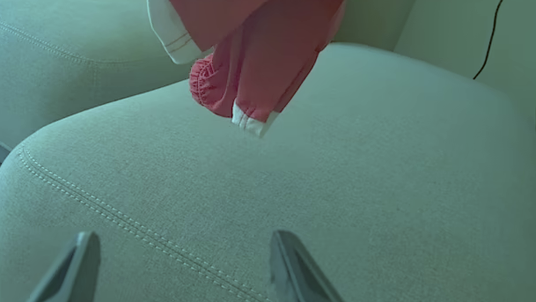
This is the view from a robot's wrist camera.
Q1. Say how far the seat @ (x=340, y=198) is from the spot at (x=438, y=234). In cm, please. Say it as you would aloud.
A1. Nine centimetres.

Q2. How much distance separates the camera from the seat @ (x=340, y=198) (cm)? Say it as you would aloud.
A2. Forty-one centimetres.

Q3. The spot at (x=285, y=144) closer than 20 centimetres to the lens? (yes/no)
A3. No.

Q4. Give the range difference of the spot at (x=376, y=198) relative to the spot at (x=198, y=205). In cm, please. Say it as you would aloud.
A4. Six centimetres.

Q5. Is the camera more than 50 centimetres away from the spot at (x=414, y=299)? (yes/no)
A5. No.

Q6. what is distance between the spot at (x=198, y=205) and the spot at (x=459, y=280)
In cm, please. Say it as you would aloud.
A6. Twenty-two centimetres.

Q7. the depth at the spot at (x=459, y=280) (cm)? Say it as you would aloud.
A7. Thirty-six centimetres.

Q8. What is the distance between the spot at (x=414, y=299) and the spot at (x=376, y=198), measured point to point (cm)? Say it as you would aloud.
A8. Eleven centimetres.

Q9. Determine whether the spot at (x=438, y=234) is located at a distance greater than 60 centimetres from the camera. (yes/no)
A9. No.

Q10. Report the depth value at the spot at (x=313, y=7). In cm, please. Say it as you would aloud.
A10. Twenty-eight centimetres.

